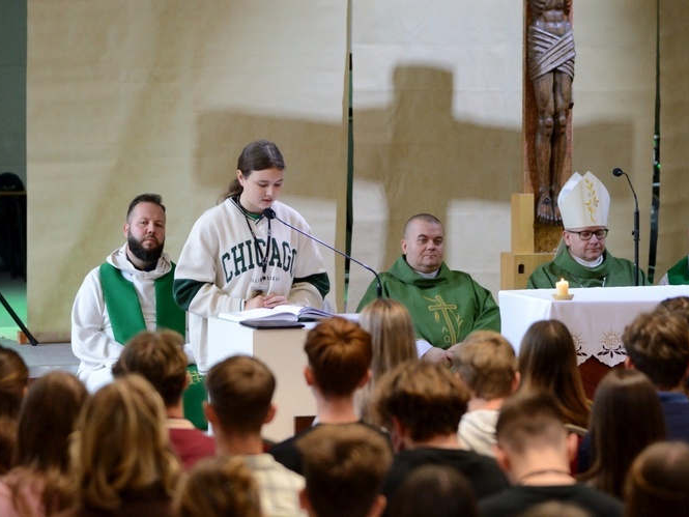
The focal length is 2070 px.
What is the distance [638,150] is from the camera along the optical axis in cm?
1503

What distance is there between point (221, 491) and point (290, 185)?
10.5 meters

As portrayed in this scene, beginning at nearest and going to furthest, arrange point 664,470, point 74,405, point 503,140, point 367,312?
1. point 664,470
2. point 74,405
3. point 367,312
4. point 503,140

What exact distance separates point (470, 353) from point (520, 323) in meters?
3.72

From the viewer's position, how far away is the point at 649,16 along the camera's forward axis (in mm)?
14956

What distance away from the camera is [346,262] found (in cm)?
1432

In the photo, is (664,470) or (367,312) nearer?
(664,470)

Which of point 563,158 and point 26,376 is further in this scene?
point 563,158

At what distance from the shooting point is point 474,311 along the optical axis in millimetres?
11234

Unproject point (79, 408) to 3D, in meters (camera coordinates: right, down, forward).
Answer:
(-0.60, 0.34, 4.67)

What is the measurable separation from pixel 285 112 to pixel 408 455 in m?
9.14

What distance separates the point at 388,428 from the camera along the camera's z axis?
5.63 m

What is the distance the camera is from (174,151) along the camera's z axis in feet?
43.7

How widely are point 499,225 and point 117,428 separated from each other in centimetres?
1081

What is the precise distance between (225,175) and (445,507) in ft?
34.5

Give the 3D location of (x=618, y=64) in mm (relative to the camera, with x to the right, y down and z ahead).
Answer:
(1966, -1393, 14873)

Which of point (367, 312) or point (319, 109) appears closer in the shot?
point (367, 312)

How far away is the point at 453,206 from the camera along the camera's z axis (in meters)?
14.4

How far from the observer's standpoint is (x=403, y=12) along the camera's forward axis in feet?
46.0

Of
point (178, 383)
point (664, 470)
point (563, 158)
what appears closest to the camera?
point (664, 470)

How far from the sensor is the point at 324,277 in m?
10.4

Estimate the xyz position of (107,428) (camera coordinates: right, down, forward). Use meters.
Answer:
(-0.44, 0.32, 3.86)

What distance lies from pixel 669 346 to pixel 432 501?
9.88 feet
